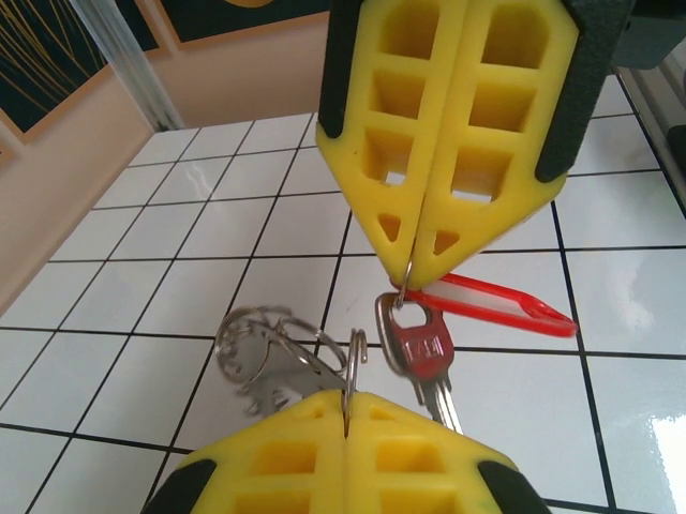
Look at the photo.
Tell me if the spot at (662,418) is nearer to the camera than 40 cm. yep
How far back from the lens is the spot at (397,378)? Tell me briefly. The z-distance from the camera to the spot at (397,378) is 32.1 cm.
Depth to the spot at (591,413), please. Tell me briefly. Along the camera's viewing axis, the spot at (591,413) is 27.1 cm out.
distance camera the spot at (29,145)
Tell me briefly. The spot at (29,145) appears at a camera distance of 56.9 cm.
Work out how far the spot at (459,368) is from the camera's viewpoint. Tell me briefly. The spot at (459,368) has a depth from the camera of 31.4 cm.
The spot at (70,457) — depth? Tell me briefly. The distance from the camera to the spot at (70,457) is 34.3 cm.
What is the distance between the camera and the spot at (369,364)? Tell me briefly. The spot at (369,364) has a depth from the camera of 33.3 cm.
